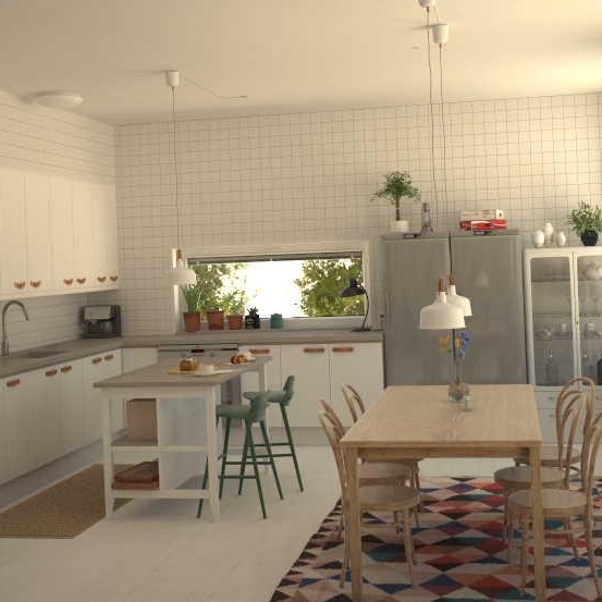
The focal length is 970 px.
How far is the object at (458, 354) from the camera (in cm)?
537.1
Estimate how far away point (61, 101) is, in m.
7.279
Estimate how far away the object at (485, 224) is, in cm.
813.7
